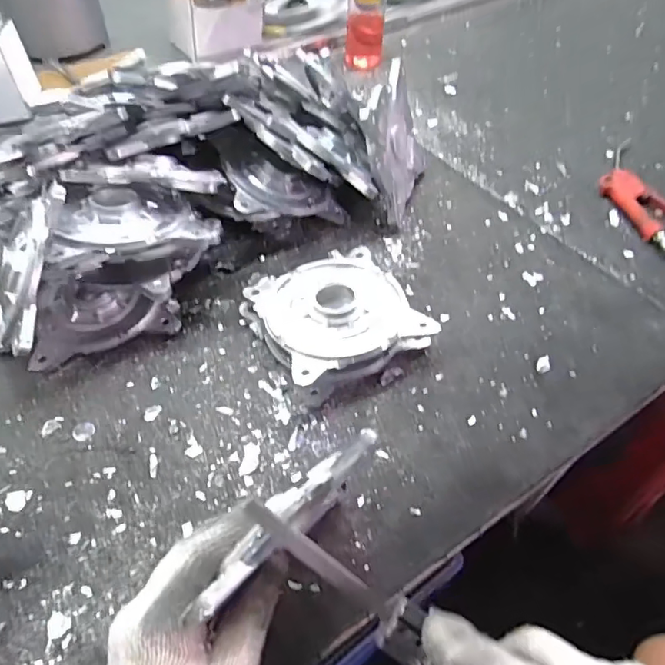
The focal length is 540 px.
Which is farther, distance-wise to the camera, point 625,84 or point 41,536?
point 625,84

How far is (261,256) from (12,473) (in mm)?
327

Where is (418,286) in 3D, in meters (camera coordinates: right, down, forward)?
(0.094, -0.050, 0.598)

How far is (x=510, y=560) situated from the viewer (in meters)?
1.021

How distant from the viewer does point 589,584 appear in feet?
3.089

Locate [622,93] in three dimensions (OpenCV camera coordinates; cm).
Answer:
(42.6, -35.2, 81.7)

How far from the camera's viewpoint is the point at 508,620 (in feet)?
3.266

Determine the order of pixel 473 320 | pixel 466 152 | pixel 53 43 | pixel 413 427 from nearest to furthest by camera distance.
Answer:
pixel 413 427 < pixel 473 320 < pixel 466 152 < pixel 53 43

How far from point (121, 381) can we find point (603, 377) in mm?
460

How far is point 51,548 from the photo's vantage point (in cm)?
40.5

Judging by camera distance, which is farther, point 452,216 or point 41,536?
point 452,216

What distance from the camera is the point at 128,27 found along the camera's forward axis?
52.11 inches

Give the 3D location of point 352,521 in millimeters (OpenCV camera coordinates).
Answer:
(16, 153, 429)

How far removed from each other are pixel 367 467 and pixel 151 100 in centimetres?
46.6

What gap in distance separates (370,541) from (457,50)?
0.848 meters

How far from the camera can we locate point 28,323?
0.424 meters

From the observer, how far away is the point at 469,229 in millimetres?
655

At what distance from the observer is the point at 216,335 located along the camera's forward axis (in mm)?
546

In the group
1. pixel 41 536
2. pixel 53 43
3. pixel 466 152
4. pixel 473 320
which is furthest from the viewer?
pixel 53 43

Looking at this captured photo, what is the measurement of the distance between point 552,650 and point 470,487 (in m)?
0.190

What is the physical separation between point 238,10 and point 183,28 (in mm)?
106

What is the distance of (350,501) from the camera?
1.445ft

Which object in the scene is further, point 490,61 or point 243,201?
point 490,61
